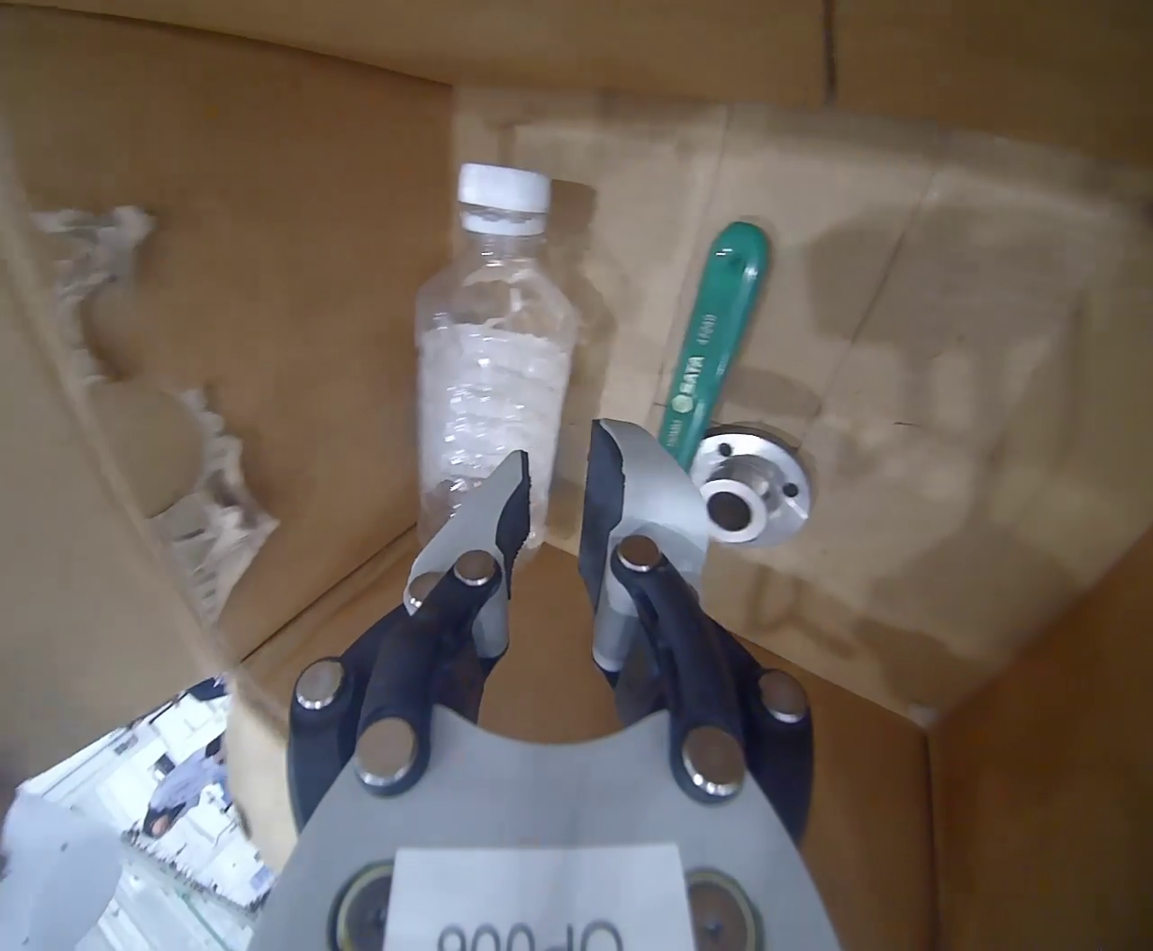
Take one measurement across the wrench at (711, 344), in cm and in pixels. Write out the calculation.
Physical span ≈ 2.0 cm
Edge pixels: (684, 336), (737, 352)
Apparent span = √((737 − 684)² + (352 − 336)²) = 55 px
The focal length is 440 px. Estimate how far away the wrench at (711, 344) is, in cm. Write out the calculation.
Distance from the camera = focal length × physical span ÷ apparent span = 440 × 2.0 ÷ 55 = 16.0 cm
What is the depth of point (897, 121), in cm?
10.9
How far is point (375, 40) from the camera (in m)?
0.110
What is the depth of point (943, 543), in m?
0.153
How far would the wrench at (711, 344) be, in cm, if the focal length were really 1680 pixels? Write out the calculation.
Distance from the camera = focal length × physical span ÷ apparent span = 1680 × 2.0 ÷ 55 = 61.1 cm
